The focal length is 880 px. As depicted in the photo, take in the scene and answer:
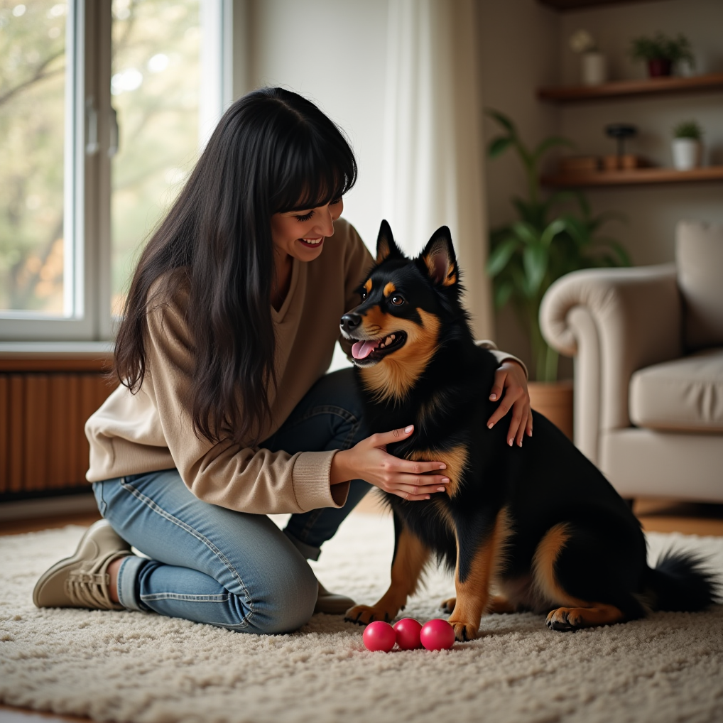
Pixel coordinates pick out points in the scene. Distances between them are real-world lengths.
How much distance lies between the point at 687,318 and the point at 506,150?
1.68 meters

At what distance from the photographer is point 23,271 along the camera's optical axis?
349cm

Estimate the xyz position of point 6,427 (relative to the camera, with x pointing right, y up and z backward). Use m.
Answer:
(-1.28, -0.24, -3.15)

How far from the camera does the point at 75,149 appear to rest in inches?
140

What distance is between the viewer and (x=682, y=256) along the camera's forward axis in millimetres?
3829

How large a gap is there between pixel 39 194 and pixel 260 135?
2143 mm

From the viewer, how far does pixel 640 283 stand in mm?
3434

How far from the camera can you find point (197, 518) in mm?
1786

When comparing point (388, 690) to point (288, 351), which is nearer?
point (388, 690)

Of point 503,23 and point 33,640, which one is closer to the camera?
point 33,640

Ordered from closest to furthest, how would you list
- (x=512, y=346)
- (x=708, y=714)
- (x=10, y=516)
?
1. (x=708, y=714)
2. (x=10, y=516)
3. (x=512, y=346)

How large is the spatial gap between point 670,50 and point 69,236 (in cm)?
331

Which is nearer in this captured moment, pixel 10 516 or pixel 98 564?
pixel 98 564

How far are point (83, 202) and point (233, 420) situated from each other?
219 cm

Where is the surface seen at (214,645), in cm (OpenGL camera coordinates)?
(-27, -53, -163)

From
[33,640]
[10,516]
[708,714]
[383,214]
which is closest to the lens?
[708,714]

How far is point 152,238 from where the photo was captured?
6.02 feet

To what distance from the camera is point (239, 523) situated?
5.79 feet

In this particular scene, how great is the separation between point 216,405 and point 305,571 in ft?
1.26

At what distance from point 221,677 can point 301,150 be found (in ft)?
3.08

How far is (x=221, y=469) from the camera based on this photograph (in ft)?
5.64

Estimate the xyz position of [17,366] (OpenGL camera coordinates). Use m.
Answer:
(-1.24, -0.02, -3.16)

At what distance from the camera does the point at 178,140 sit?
4098mm
